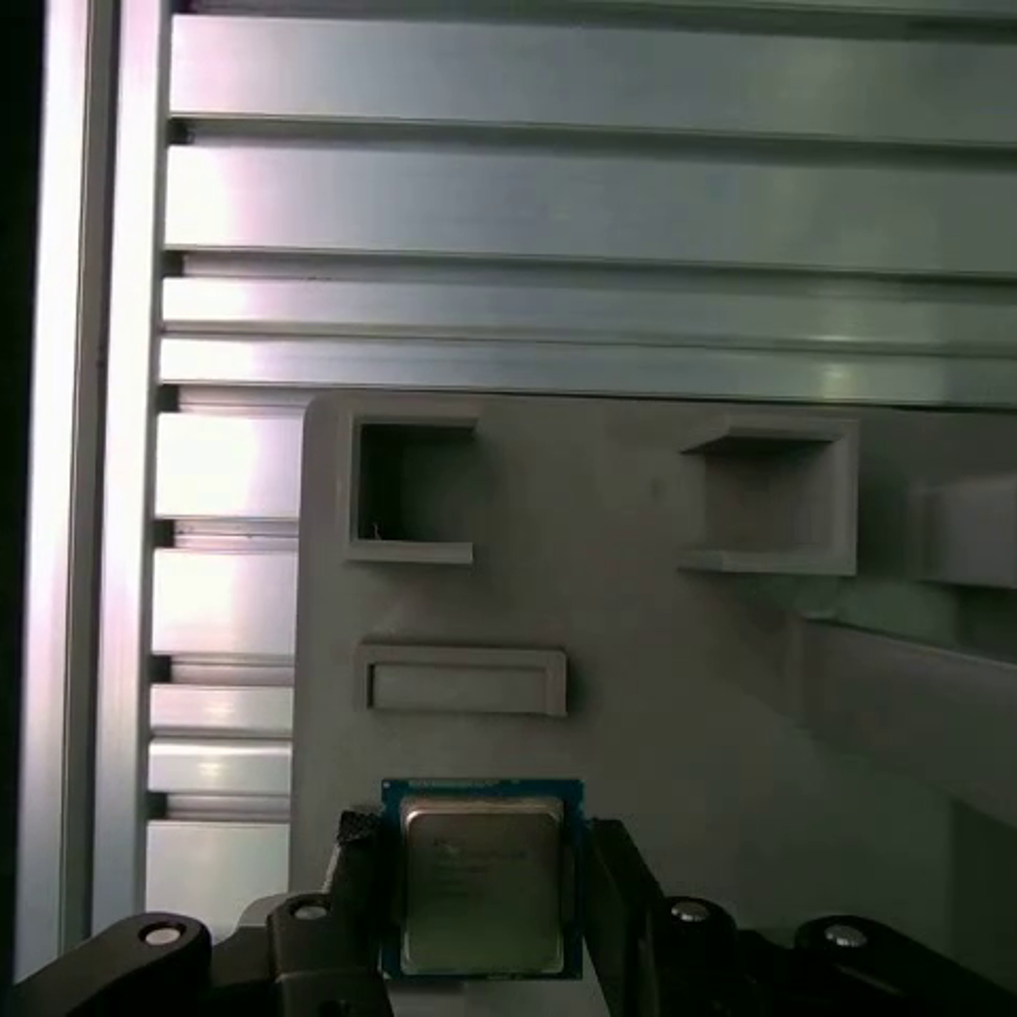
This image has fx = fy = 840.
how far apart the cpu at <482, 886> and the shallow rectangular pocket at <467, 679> 8.5 cm.
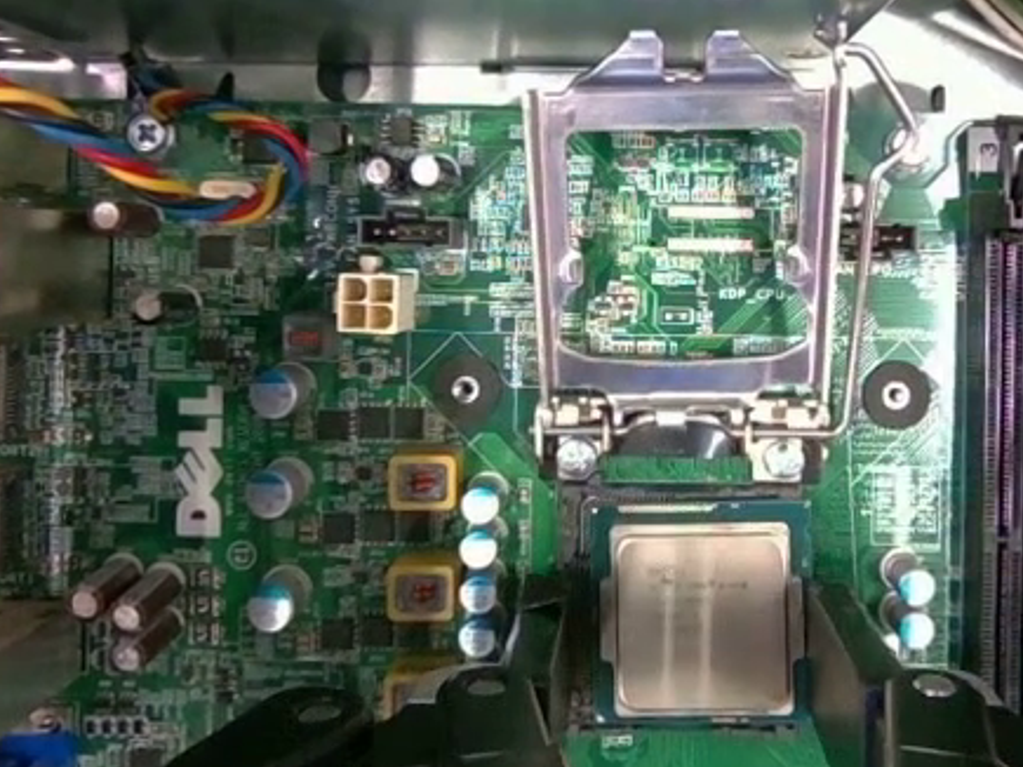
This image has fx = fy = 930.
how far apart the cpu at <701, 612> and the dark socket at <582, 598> 2.0 cm.
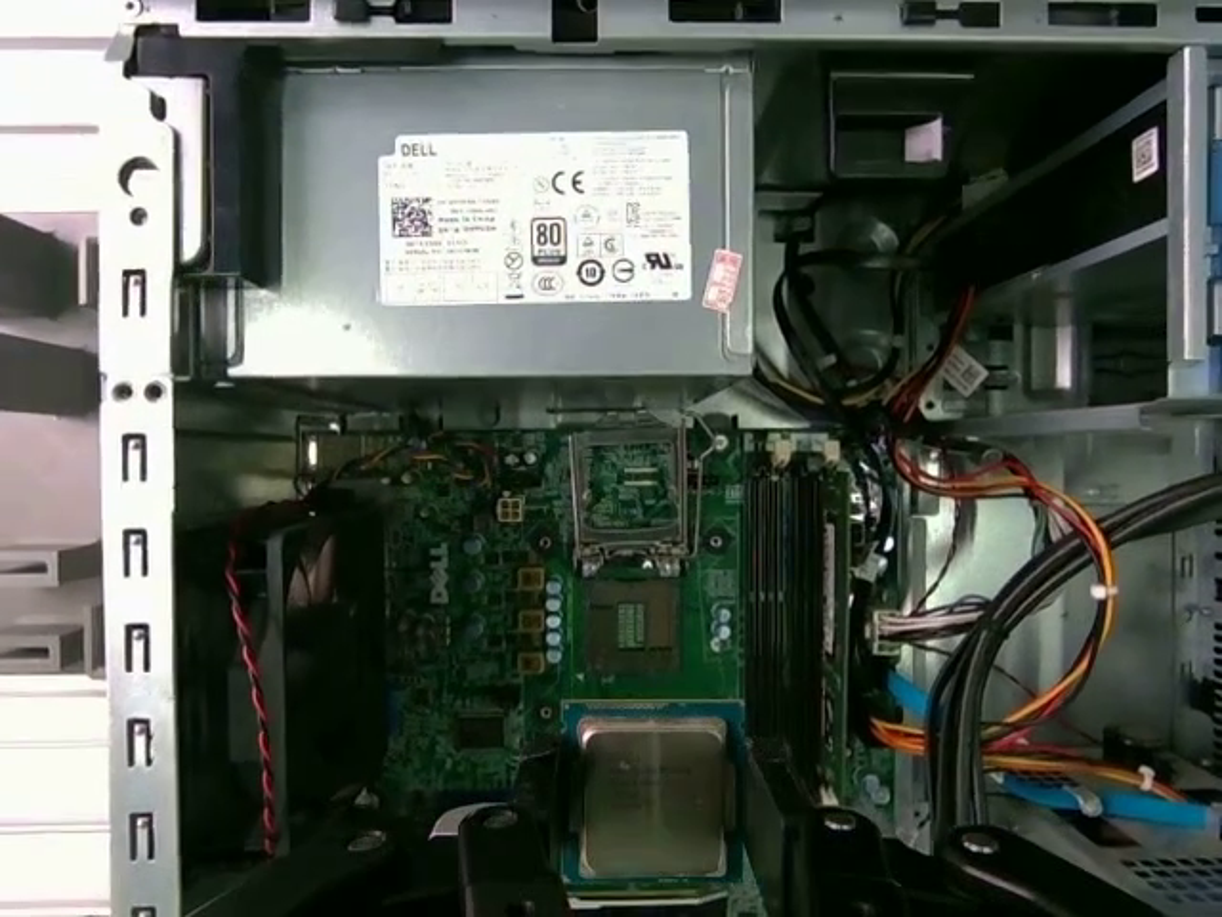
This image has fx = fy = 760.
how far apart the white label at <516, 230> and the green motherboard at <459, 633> 19.9 cm.
